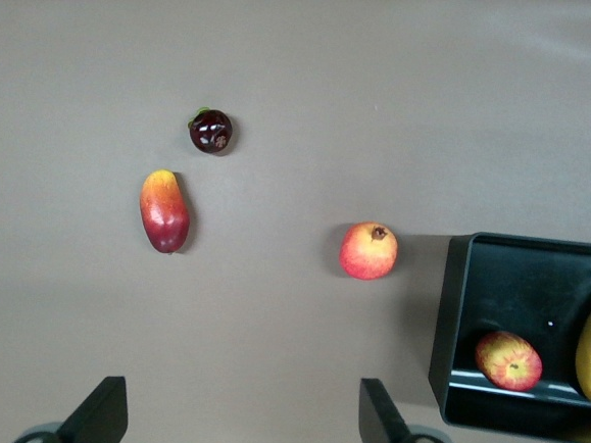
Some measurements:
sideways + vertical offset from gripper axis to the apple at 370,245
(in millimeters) right: 141 millimeters / up: 37 millimeters
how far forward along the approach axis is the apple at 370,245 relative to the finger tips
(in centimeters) roughly 34.8 centimeters
